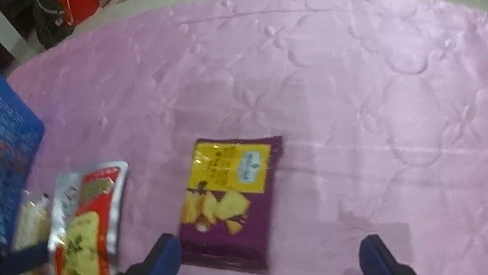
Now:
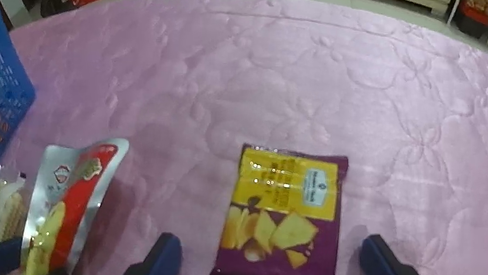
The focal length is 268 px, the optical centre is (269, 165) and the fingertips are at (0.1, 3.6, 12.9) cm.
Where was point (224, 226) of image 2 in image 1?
[183, 207]
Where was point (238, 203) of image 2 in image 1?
[190, 187]
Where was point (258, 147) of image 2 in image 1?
[207, 140]
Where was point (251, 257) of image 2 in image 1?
[201, 228]
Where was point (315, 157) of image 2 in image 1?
[253, 141]
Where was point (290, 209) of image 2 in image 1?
[228, 187]
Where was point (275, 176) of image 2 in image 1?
[218, 162]
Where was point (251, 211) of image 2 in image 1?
[200, 193]
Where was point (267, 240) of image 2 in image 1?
[212, 214]
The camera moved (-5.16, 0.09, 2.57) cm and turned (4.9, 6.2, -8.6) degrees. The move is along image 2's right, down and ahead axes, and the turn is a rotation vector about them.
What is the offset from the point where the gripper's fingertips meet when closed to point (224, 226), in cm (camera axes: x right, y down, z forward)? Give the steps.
Match in image 1: (183, 207)
Lens distortion: small
With the camera's turn undone = (183, 207) rotated by (-4.9, -6.2, 8.6) degrees = (141, 217)
Shift in x = 141 − 224 = -83 px
Pixels from centre = 141 − 269 = -128 px
Depth = (focal length × move right − pixels from centre × move ahead) ÷ shift = (268 × (-5.16) − (-128) × 2.57) ÷ (-83) = (-1382.88 − (-328.96)) ÷ (-83) = -1053.92 ÷ (-83) = 12.7 cm
Right of the camera = (x − centre x) × depth ÷ focal length = (224 − 269) × 12.7 ÷ 268 = -2.1 cm
Down from the camera = (y − centre y) × depth ÷ focal length = (226 − 165) × 12.7 ÷ 268 = 2.9 cm
From the fingertips = (right, down, depth) − fingertips = (-2.1, 2.9, 12.7) − (0.1, 3.6, 12.9) = (-2.2, -0.7, -0.2) cm
If I closed now, would that point be between the fingertips? maybe
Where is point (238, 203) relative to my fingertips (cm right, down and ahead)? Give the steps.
Match in image 1: (190, 187)
Lens distortion: small
With the camera's turn undone = (190, 187) rotated by (-4.9, -6.2, 8.6) degrees = (152, 197)
Shift in x = 152 − 238 = -86 px
Pixels from centre = 152 − 269 = -117 px
Depth = (focal length × move right − pixels from centre × move ahead) ÷ shift = (268 × (-5.16) − (-117) × 2.57) ÷ (-86) = (-1382.88 − (-300.69)) ÷ (-86) = -1082.19 ÷ (-86) = 12.6 cm
Right of the camera = (x − centre x) × depth ÷ focal length = (238 − 269) × 12.6 ÷ 268 = -1.5 cm
Down from the camera = (y − centre y) × depth ÷ focal length = (203 − 165) × 12.6 ÷ 268 = 1.8 cm
From the fingertips = (right, down, depth) − fingertips = (-1.5, 1.8, 12.6) − (0.1, 3.6, 12.9) = (-1.6, -1.8, -0.3) cm
If I closed now, would that point be between the fingertips? no
